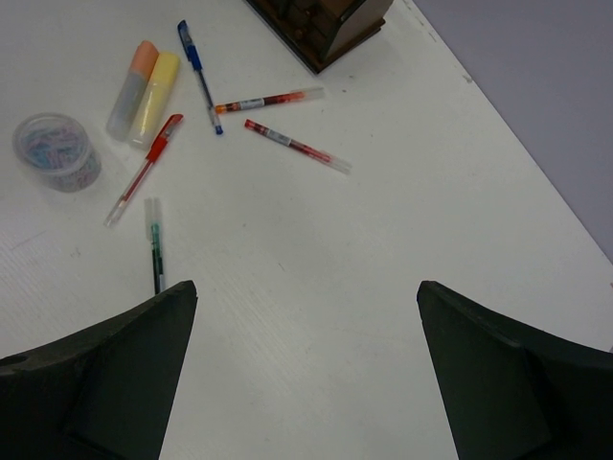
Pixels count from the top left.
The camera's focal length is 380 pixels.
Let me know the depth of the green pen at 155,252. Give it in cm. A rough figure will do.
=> 39 centimetres.
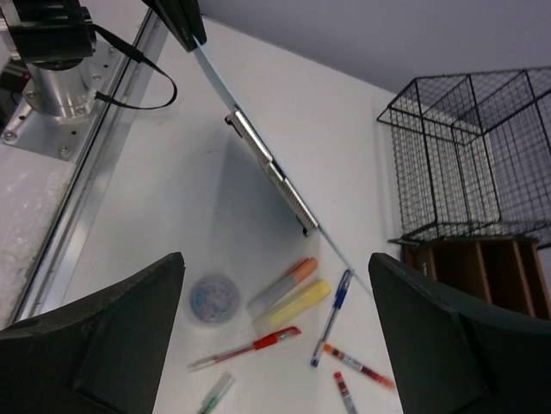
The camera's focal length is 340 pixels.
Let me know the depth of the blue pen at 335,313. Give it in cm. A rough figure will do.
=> 47 centimetres.
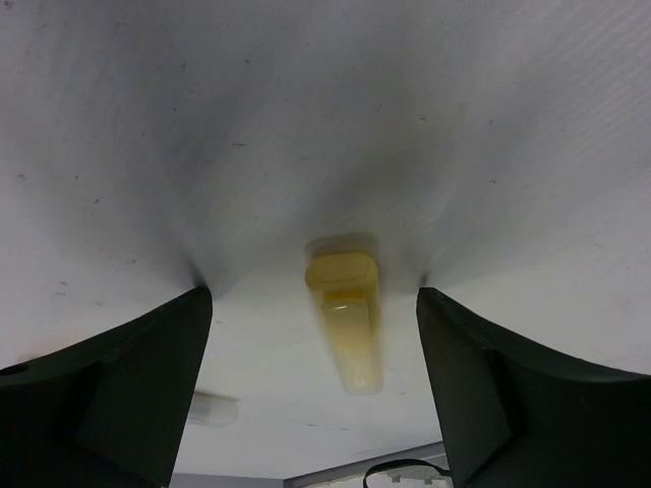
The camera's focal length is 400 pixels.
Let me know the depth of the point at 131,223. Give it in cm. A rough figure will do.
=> 12 centimetres.
